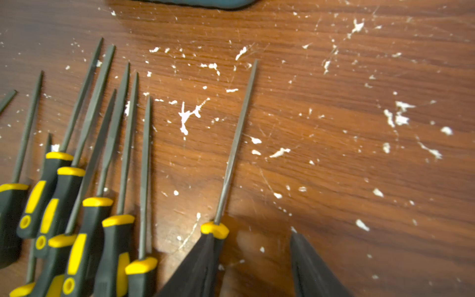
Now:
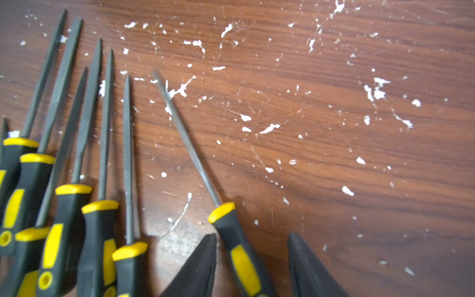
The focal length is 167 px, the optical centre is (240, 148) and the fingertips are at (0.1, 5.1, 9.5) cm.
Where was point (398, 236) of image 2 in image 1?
[422, 283]
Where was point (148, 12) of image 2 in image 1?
[170, 37]
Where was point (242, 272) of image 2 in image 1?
out of view
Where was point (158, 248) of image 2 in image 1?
[167, 265]
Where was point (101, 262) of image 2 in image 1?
[115, 275]
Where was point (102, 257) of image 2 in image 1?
[117, 270]
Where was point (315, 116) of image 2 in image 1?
[328, 142]
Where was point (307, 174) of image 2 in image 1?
[317, 203]
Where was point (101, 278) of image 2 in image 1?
[114, 291]
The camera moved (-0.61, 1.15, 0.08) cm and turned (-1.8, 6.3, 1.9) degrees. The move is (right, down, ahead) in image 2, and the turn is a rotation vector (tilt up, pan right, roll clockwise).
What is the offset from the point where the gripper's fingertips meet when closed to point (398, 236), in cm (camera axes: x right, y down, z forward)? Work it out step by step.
Same point in image 1: (422, 283)
Lens distortion: small
Without the rotation = (422, 283) rotated by (1.8, -6.3, -1.9) degrees = (386, 256)
Disparity in y = 256 - 236 = 20 px
Pixels from centre = 256 - 148 = 108 px
Depth = (focal length · move down - pixels from centre · move ahead) / disparity = (167 · 1.15 - 108 · 0.08) / 20 = (192.05 - 8.64) / 20 = 183.41 / 20 = 9.2 cm
Right of the camera ≈ 8.7 cm
Down from the camera ≈ 4.5 cm
Offset = (right, down, depth) - fingertips = (8.7, 4.5, 9.2) - (0.1, 5.1, 9.5) = (8.6, -0.6, -0.3) cm
If I closed now, would that point be between the fingertips? no
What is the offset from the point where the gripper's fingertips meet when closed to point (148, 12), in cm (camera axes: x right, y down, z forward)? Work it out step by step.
Same point in image 1: (170, 37)
Lens distortion: small
Without the rotation = (170, 37) rotated by (1.8, -6.3, -1.9) degrees = (141, 26)
Disparity in y = 26 - 12 = 14 px
Pixels from centre = 26 - 148 = -122 px
Depth = (focal length · move down - pixels from centre · move ahead) / disparity = (167 · 1.15 - (-122) · 0.08) / 14 = (192.05 - (-9.76)) / 14 = 201.81 / 14 = 14.4 cm
Right of the camera ≈ -8.0 cm
Down from the camera ≈ -11.0 cm
Offset = (right, down, depth) - fingertips = (-8.0, -11.0, 14.4) - (0.1, 5.1, 9.5) = (-8.1, -16.1, 4.9) cm
If I closed now, would that point be between the fingertips? no
